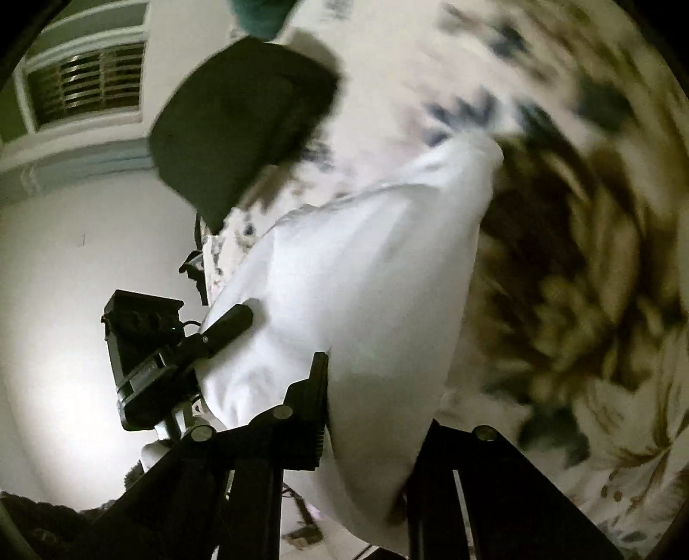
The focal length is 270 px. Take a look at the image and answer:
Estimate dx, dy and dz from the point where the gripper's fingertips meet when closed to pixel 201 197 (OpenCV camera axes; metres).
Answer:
(-0.232, -0.199, 0.255)

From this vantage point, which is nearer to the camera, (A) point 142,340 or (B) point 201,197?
(A) point 142,340

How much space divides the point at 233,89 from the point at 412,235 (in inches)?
12.14

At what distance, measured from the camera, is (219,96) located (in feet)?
0.797

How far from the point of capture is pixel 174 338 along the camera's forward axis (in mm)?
206

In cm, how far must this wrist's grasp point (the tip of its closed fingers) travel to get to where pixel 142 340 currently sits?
17.3

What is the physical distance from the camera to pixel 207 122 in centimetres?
27.2

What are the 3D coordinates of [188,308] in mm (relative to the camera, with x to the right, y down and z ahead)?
(-1257, 104, 1984)

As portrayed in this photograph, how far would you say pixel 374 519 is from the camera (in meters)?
0.070

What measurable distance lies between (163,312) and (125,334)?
4.2cm

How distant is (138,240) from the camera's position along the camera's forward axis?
1690 millimetres

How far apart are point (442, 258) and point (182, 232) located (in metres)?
2.365

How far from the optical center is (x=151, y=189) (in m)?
1.745

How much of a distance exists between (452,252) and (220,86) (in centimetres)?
33.9

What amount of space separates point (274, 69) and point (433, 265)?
0.306m

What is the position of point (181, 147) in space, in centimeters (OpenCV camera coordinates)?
(-23.7, -22.2, 30.6)

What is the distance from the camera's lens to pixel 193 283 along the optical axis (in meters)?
2.014

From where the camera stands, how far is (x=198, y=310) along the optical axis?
203.7 cm

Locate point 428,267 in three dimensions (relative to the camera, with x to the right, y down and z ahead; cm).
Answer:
(3.4, -1.1, 9.9)

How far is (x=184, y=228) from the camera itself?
1.963 metres

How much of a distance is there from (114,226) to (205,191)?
203.0cm
